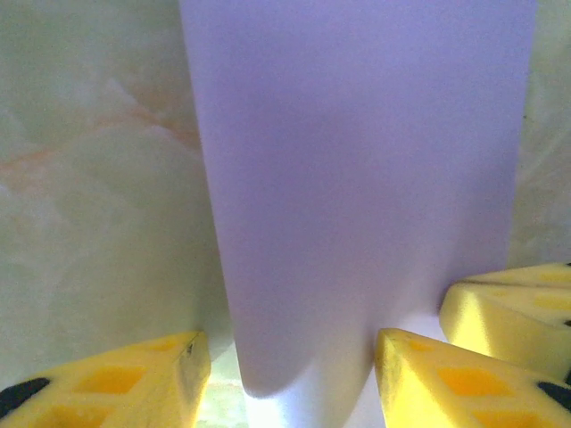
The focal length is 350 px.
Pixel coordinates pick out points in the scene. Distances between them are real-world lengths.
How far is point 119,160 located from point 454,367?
0.081 meters

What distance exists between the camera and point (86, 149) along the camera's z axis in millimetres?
72

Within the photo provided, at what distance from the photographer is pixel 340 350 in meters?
0.099

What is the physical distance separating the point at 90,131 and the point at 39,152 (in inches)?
0.42

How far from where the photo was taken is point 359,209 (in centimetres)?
9.0

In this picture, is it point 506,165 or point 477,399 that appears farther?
point 506,165

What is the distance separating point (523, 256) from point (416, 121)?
64mm

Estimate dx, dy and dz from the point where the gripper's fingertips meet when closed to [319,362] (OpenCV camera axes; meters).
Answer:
(0.009, 0.012, 0.003)

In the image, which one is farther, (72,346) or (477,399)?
(72,346)

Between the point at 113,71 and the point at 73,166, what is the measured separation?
0.070 feet

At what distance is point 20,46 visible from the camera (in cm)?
6.5

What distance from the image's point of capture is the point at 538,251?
11.6 cm

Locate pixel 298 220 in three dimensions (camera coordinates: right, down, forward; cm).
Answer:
(0.3, 0.2, 8.6)

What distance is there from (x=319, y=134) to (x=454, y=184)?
43mm

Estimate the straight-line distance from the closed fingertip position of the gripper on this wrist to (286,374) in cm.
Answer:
1.5

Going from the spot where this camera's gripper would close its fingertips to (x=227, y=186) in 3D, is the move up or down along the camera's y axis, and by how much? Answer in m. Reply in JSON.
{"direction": "up", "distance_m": 0.036}

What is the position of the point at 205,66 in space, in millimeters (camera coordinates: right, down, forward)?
(-17, -30, 72)

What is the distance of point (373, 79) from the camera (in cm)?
8.2

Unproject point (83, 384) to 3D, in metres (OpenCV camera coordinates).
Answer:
(-0.038, 0.032, 0.065)

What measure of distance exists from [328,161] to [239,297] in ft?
0.133

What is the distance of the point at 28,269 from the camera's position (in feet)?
0.249

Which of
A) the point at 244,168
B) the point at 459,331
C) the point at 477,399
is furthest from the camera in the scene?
the point at 459,331

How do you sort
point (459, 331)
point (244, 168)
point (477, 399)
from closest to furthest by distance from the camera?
1. point (477, 399)
2. point (244, 168)
3. point (459, 331)

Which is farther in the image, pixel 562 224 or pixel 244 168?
pixel 562 224

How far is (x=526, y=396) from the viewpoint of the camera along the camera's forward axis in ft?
0.194

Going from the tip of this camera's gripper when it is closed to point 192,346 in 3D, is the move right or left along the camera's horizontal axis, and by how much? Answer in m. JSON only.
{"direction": "left", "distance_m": 0.023}

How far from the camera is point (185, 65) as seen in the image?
0.073 meters
